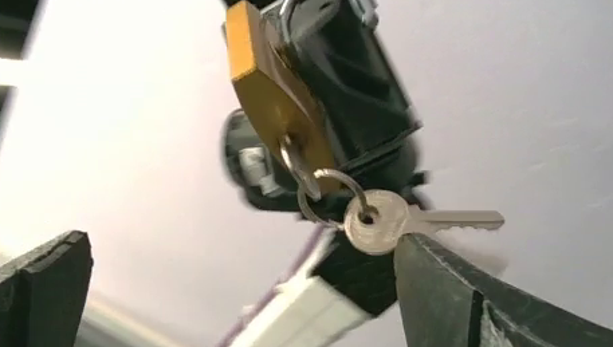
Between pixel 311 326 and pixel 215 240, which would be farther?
pixel 215 240

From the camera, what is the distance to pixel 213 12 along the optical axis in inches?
31.89

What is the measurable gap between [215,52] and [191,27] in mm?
51

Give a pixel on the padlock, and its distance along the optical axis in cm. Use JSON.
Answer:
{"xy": [264, 90], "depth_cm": 16.9}

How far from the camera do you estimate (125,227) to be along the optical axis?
875 millimetres

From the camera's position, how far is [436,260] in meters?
0.117

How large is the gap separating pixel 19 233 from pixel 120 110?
0.907 feet

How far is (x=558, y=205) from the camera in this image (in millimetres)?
756

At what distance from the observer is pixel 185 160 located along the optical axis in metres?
0.843

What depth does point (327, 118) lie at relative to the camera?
8.85 inches

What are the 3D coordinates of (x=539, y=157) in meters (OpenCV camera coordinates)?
(0.294, -0.020, 0.753)

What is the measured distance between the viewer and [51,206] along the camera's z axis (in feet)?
2.946

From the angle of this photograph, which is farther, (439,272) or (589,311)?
(589,311)

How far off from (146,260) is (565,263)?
58.6cm

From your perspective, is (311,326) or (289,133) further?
(311,326)

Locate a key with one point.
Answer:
(419, 219)

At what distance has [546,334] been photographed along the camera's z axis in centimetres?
8.0

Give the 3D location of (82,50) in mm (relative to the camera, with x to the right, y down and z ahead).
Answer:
(-338, -186, 857)

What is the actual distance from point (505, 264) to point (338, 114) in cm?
62.2
